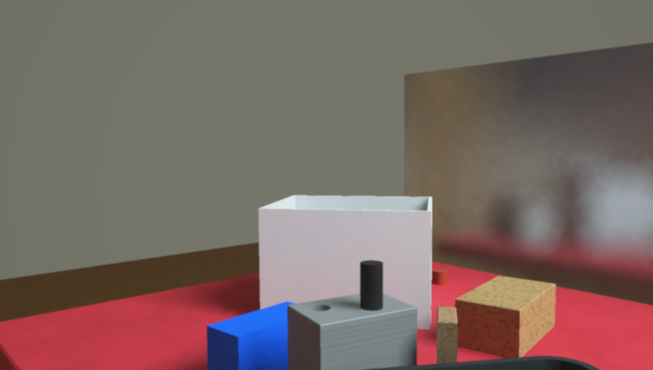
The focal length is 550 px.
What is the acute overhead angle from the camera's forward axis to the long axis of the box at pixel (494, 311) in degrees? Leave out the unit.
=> 37
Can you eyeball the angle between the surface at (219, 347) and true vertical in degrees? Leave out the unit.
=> 0
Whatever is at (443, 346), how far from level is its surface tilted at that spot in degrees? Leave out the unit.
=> 90
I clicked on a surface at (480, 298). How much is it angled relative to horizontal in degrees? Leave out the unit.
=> 1
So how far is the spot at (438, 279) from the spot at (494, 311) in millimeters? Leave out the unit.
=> 244
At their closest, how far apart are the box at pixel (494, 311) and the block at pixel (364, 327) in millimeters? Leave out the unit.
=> 114
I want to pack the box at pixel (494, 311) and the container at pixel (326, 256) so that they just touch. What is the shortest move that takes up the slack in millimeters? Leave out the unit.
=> 38
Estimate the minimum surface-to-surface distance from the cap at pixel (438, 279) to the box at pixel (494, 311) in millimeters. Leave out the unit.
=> 135
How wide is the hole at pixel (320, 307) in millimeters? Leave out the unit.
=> 15
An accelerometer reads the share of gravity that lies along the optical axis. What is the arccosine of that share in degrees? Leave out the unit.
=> 86
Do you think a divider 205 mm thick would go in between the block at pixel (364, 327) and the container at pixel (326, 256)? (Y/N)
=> N
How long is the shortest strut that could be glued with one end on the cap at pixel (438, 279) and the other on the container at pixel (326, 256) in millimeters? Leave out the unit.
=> 34
